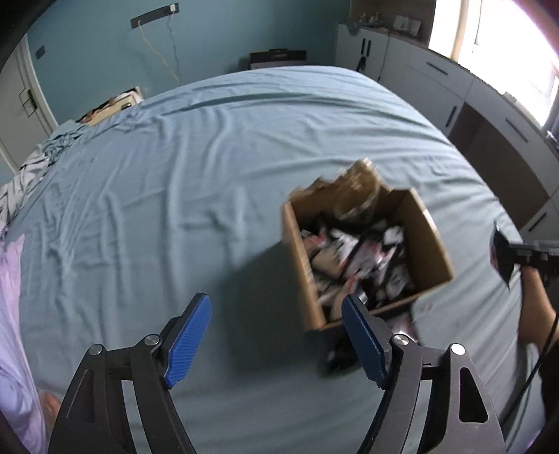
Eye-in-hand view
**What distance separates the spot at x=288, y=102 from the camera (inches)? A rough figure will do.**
19

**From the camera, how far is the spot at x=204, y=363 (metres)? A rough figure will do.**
0.20

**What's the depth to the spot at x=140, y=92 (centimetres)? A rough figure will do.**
98

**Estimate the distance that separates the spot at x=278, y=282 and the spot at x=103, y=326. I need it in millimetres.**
258

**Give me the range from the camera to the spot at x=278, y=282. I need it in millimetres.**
253

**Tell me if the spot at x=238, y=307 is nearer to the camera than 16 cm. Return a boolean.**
False

